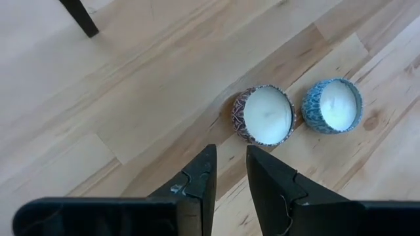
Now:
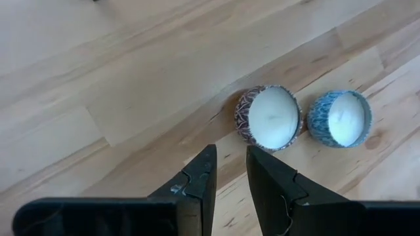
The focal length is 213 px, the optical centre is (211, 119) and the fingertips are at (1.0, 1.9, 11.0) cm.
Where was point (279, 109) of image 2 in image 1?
[272, 106]
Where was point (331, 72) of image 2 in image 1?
[318, 63]
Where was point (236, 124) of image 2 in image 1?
[234, 126]
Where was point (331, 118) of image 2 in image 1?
[323, 107]
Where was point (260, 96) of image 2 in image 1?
[252, 97]
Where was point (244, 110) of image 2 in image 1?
[239, 112]
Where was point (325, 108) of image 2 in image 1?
[316, 98]
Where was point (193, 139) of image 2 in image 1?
[197, 146]
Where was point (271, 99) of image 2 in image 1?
[263, 98]
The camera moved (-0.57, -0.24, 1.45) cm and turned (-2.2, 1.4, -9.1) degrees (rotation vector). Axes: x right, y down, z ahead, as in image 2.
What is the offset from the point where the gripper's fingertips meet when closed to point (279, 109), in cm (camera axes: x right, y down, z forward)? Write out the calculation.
Match in image 1: (272, 106)
Lens distortion: small
With the camera's turn undone = (272, 106) rotated by (2.2, -1.4, 9.1) degrees = (268, 107)
Disparity in x = 268 − 279 = -11 px
Pixels from centre = 268 − 211 = 57 px
Depth = (focal length × move right − pixels from centre × move ahead) ÷ disparity = (213 × (-0.57) − 57 × 1.45) ÷ (-11) = (-121.41 − 82.65) ÷ (-11) = -204.06 ÷ (-11) = 18.6 cm
Right of the camera = (x − centre x) × depth ÷ focal length = (279 − 211) × 18.6 ÷ 213 = 5.9 cm
Down from the camera = (y − centre y) × depth ÷ focal length = (109 − 119) × 18.6 ÷ 213 = -0.9 cm
From the fingertips = (right, down, depth) − fingertips = (5.9, -0.9, 18.6) − (1.0, 1.9, 11.0) = (4.9, -2.8, 7.6) cm
Is that point where the fingertips would close? no
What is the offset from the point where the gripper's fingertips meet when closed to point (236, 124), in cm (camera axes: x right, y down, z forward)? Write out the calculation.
Match in image 1: (234, 126)
Lens distortion: small
With the camera's turn undone = (234, 126) rotated by (2.2, -1.4, 9.1) degrees = (228, 121)
Disparity in x = 228 − 236 = -8 px, too small to triangulate
Estimated depth ≈ 20.0 cm
Right of the camera = (x − centre x) × depth ÷ focal length = (236 − 211) × 20.0 ÷ 213 = 2.3 cm
Down from the camera = (y − centre y) × depth ÷ focal length = (124 − 119) × 20.0 ÷ 213 = 0.5 cm
From the fingertips = (right, down, depth) − fingertips = (2.3, 0.5, 20.0) − (1.0, 1.9, 11.0) = (1.3, -1.4, 9.0) cm
Is that point where the fingertips would close? no
